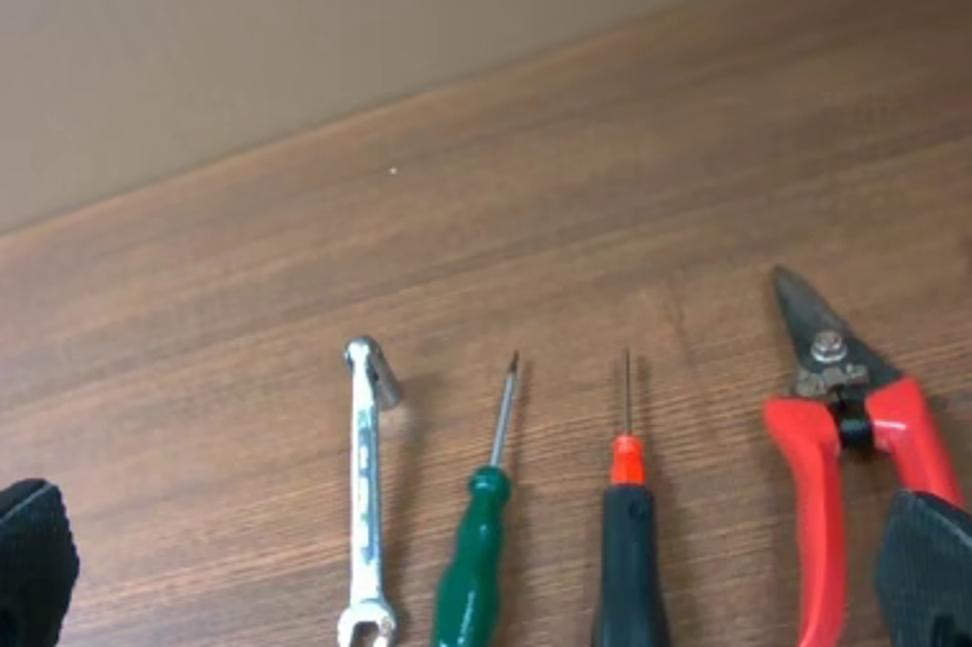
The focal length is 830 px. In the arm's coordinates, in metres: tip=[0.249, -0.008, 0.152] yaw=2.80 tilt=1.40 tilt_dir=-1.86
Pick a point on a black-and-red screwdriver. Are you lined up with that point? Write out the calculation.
Black-and-red screwdriver: pixel (622, 558)
Where the gripper would land if it went straight down: below the picture
Offset right in the picture ≈ -0.001 m
Offset up in the picture ≈ 0.093 m
Picture right, in the arm's axes = (cos(yaw), sin(yaw)) = (cos(2.80), sin(2.80)) = (-0.942, 0.335)
Picture up, in the arm's axes = (-sin(yaw), cos(yaw)) = (-0.335, -0.942)
Move = offset right · picture right + offset up · picture up = -0.001 · (-0.942, 0.335) + 0.093 · (-0.335, -0.942) = (-0.030, -0.088) m
Goal = tip + move = (0.249, -0.008) + (-0.030, -0.088) = (0.219, -0.096) m
Length of the move = √((-0.030)² + (-0.088)²) = 0.093 m
Lined up (within 0.02 m)? 0.093 ≥ 0.02, so no
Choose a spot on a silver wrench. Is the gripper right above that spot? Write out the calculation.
Silver wrench: pixel (364, 494)
Where the gripper would land if it went straight down: below the picture
Offset right in the picture ≈ -0.094 m
Offset up in the picture ≈ 0.140 m
Picture right, in the arm's axes = (cos(yaw), sin(yaw)) = (cos(2.80), sin(2.80)) = (-0.942, 0.335)
Picture up, in the arm's axes = (-sin(yaw), cos(yaw)) = (-0.335, -0.942)
Move = offset right · picture right + offset up · picture up = -0.094 · (-0.942, 0.335) + 0.140 · (-0.335, -0.942) = (0.042, -0.163) m
Goal = tip + move = (0.249, -0.008) + (0.042, -0.163) = (0.291, -0.171) m
Length of the move = √(0.042² + (-0.163)²) = 0.168 m
Lined up (within 0.02 m)? 0.168 ≥ 0.02, so no
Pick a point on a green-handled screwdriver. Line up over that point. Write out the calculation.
Green-handled screwdriver: pixel (482, 533)
Where the gripper would land if it went straight down: below the picture
Offset right in the picture ≈ -0.047 m
Offset up in the picture ≈ 0.113 m
Picture right, in the arm's axes = (cos(yaw), sin(yaw)) = (cos(2.80), sin(2.80)) = (-0.942, 0.335)
Picture up, in the arm's axes = (-sin(yaw), cos(yaw)) = (-0.335, -0.942)
Move = offset right · picture right + offset up · picture up = -0.047 · (-0.942, 0.335) + 0.113 · (-0.335, -0.942) = (0.006, -0.122) m
Goal = tip + move = (0.249, -0.008) + (0.006, -0.122) = (0.255, -0.130) m
Length of the move = √(0.006² + (-0.122)²) = 0.122 m
Already lined up (within 0.02 m)? 0.122 ≥ 0.02, so no
